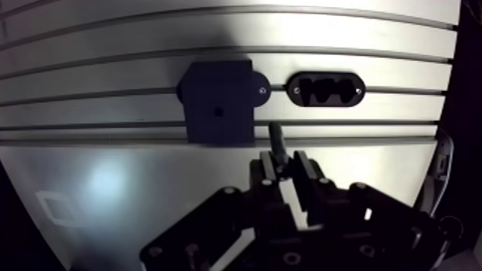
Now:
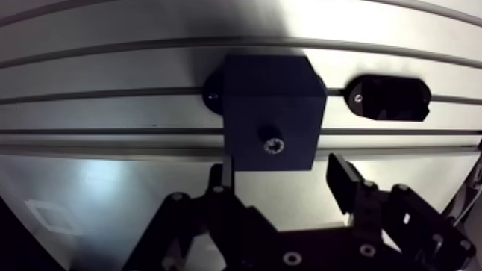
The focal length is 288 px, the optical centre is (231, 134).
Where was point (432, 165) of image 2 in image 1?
[386, 154]
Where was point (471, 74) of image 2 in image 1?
[407, 65]
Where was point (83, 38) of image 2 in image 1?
[92, 51]
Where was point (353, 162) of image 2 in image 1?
[305, 150]
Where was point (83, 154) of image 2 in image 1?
[88, 146]
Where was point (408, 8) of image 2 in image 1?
[330, 14]
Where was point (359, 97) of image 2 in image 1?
[297, 89]
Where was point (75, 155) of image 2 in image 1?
[81, 147]
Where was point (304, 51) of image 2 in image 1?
[249, 56]
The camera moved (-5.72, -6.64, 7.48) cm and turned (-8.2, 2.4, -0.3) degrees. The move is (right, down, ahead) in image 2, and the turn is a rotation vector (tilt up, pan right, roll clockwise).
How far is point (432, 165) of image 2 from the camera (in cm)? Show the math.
Same point in image 1: (386, 154)
Lens distortion: too large to triangulate
Estimated depth ≈ 31.9 cm
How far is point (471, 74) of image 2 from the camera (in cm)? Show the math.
Same point in image 1: (407, 65)
Lens distortion: too large to triangulate
Estimated depth ≈ 24.1 cm
